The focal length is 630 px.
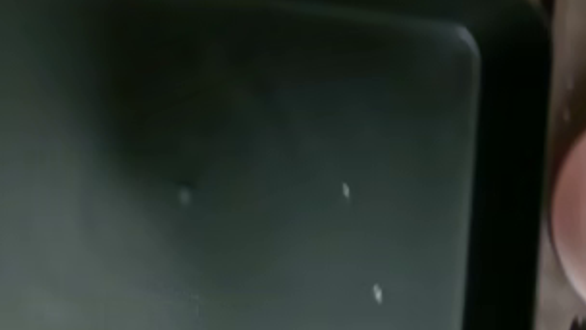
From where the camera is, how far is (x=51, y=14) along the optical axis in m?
0.246

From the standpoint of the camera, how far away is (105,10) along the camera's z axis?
250 mm

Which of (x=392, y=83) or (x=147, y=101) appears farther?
(x=392, y=83)

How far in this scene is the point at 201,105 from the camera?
0.257 m

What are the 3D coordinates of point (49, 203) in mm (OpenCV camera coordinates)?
(-97, 15, 245)

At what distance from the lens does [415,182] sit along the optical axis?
0.900 ft

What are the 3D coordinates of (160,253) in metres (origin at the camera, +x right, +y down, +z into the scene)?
(-0.053, 0.035, 0.253)

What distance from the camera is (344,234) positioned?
267 millimetres

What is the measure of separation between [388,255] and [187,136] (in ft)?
0.324

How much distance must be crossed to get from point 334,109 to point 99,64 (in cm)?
9.9

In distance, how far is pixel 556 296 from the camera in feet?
0.938

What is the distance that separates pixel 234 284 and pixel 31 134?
10.1cm

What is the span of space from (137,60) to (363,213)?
4.47 inches

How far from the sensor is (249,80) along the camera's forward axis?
0.261 m

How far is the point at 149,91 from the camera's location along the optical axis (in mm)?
253

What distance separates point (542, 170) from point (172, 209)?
0.150m

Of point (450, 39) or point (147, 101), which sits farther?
point (450, 39)

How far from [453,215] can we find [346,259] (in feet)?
0.172

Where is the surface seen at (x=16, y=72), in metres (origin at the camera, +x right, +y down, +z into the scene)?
(-0.110, -0.037, 0.243)

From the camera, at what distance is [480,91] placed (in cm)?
28.1
